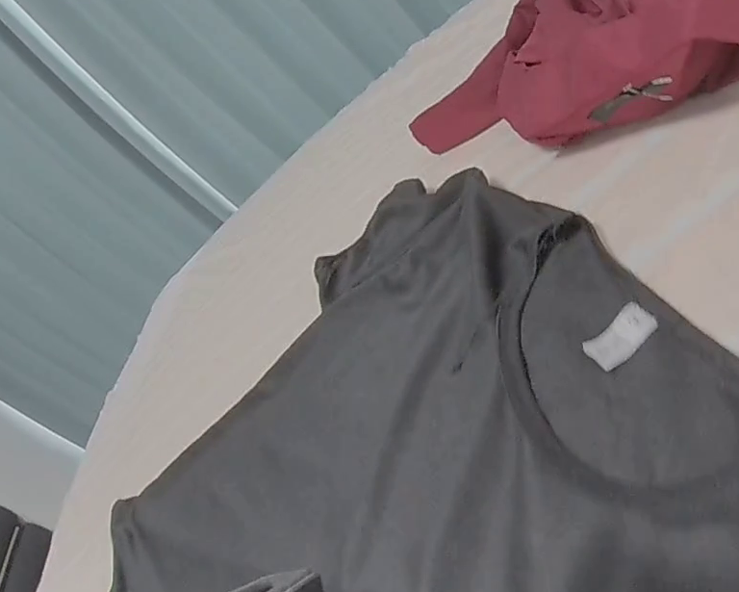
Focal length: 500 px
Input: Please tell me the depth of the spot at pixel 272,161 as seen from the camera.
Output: The spot at pixel 272,161 sits about 169.4 cm away.
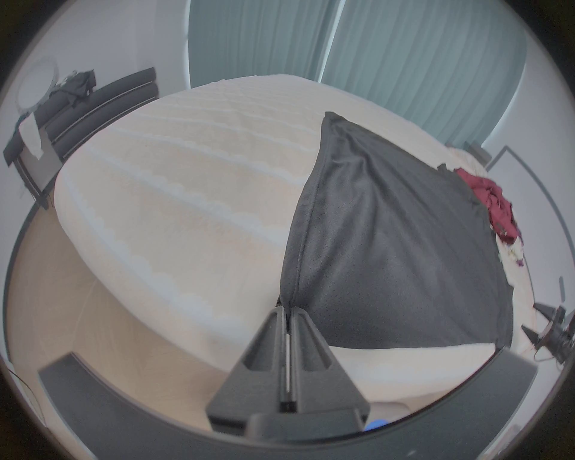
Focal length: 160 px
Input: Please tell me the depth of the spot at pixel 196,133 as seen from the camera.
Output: The spot at pixel 196,133 sits about 20.3 cm away.
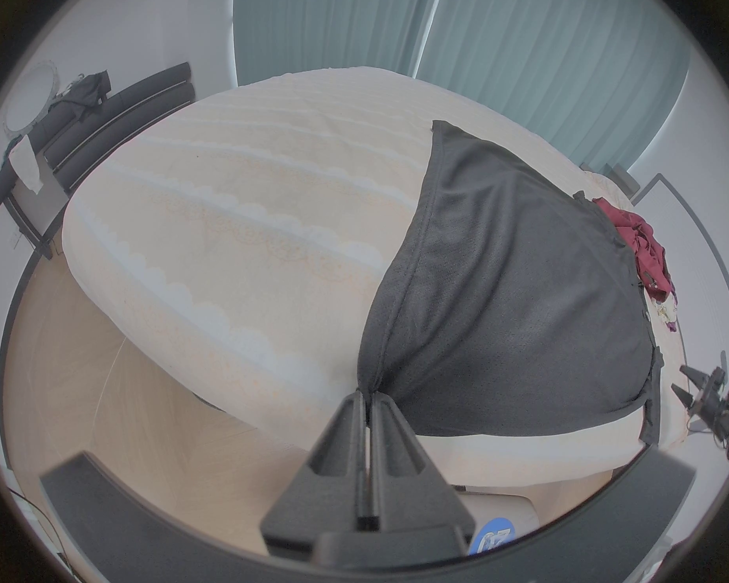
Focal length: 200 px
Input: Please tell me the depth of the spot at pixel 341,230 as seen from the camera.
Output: The spot at pixel 341,230 sits about 13.6 cm away.
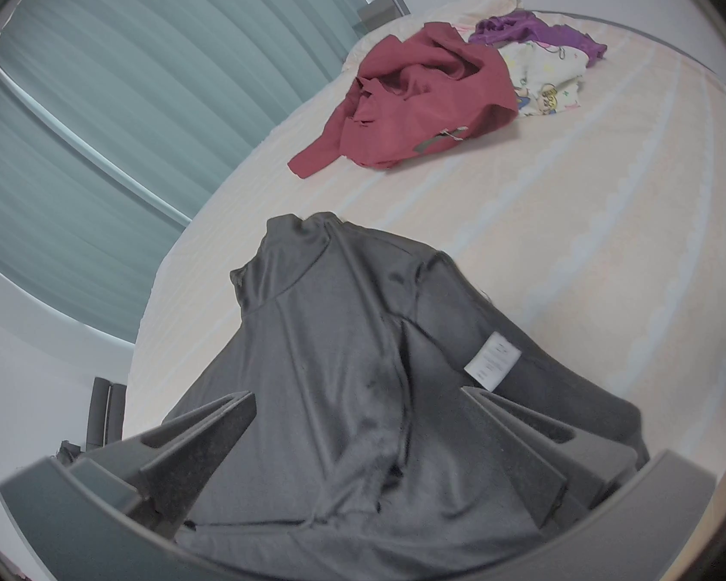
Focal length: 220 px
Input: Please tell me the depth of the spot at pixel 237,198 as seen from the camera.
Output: The spot at pixel 237,198 sits about 59.5 cm away.
